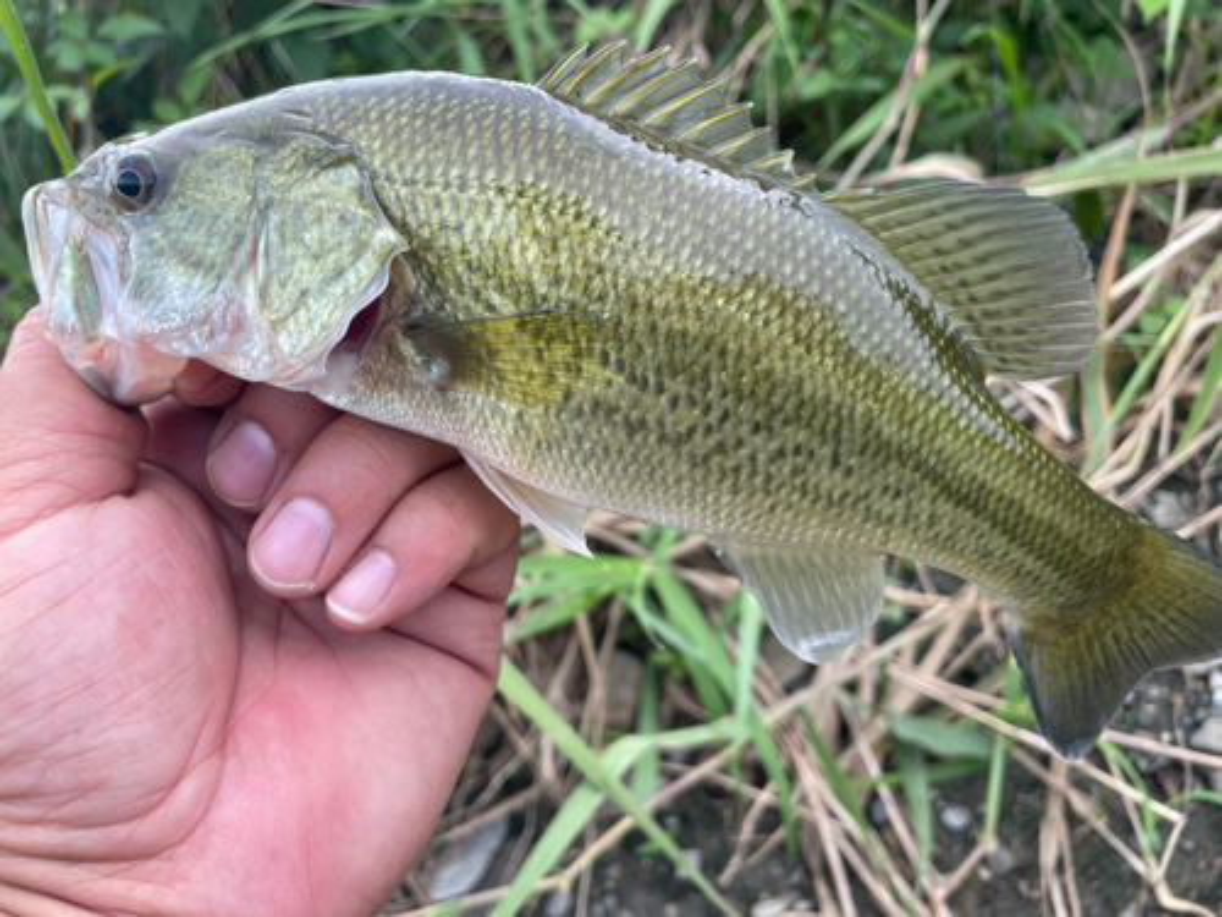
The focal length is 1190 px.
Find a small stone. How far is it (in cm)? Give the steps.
Position in the image: (468, 861)
Edge pixels: (428, 896), (507, 820)
Size in the image = √((507 - 428)² + (896 - 820)²) = 110 px
Actual size ≈ 4.0 cm
Distance from the camera = focal length · actual size / size in the image = 1190 · 4.0 / 110 = 43.3 cm
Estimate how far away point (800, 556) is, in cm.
30.0
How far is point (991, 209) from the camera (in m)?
0.284
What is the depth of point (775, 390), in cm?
27.2
